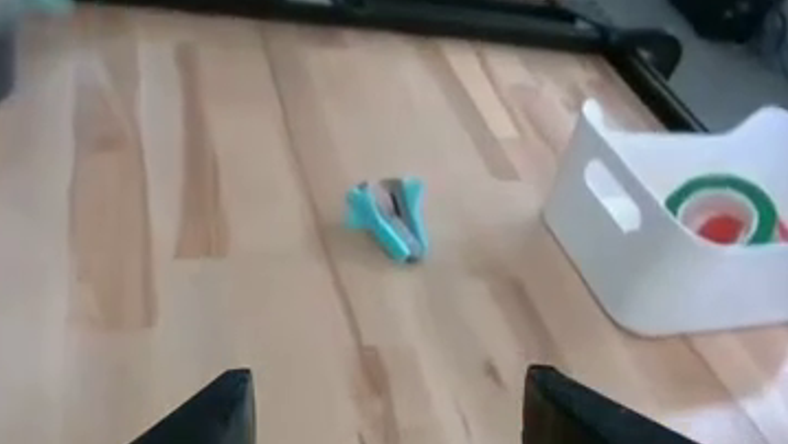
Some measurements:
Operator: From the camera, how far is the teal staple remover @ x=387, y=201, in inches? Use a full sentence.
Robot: The teal staple remover @ x=387, y=201 has a depth from the camera of 17.2 in.
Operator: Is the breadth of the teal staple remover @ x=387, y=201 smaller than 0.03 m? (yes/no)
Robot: no
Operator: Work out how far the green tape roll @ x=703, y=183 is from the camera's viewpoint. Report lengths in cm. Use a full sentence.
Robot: The camera is separated from the green tape roll @ x=703, y=183 by 43.2 cm.
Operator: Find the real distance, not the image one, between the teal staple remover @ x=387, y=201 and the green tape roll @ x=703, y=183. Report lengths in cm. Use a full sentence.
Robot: The 3D distance between the teal staple remover @ x=387, y=201 and the green tape roll @ x=703, y=183 comes to 19.2 cm.
